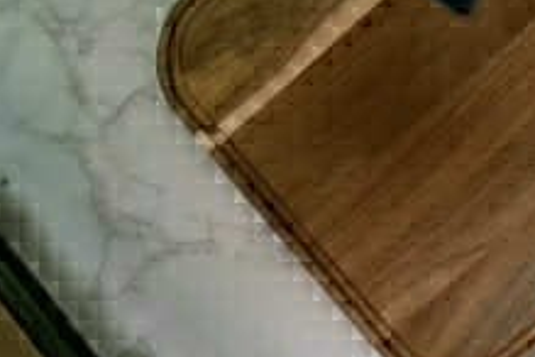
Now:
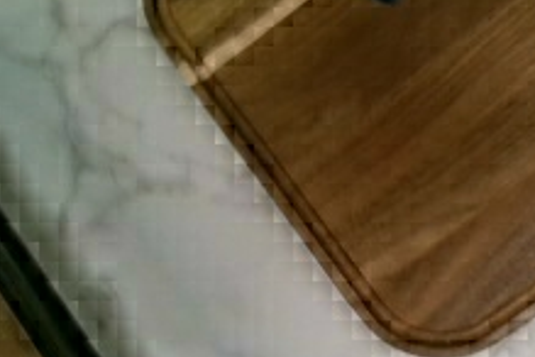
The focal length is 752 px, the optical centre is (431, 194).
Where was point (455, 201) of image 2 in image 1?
[465, 242]
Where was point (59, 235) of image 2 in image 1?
[93, 297]
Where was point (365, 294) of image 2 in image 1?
[386, 337]
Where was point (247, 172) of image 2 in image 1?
[267, 229]
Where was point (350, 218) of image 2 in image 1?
[367, 266]
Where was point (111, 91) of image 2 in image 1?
[132, 161]
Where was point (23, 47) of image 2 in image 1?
[46, 125]
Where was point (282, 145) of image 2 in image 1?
[298, 201]
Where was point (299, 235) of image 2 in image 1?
[319, 285]
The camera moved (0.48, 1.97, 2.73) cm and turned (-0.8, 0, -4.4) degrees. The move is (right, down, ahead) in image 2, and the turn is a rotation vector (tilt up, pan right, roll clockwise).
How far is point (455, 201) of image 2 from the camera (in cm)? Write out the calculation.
Same point in image 1: (465, 242)
Lens distortion: small
With the camera's turn undone = (465, 242) rotated by (0.8, 0, 4.4) degrees = (462, 234)
Parallax in y = 234 - 201 = 33 px
Pixels from centre = 234 - 194 = 40 px
Depth = (focal length · move down - pixels from centre · move ahead) / parallax = (752 · 1.97 - 40 · 2.73) / 33 = (1481.44 - 109.2) / 33 = 1372.24 / 33 = 41.6 cm
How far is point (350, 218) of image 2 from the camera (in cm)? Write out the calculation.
Same point in image 1: (367, 266)
Lens distortion: small
With the camera's turn undone = (367, 266) rotated by (0.8, 0, 4.4) degrees = (362, 250)
Parallax in y = 250 - 218 = 32 px
Pixels from centre = 250 - 194 = 56 px
Depth = (focal length · move down - pixels from centre · move ahead) / parallax = (752 · 1.97 - 56 · 2.73) / 32 = (1481.44 - 152.88) / 32 = 1328.56 / 32 = 41.5 cm
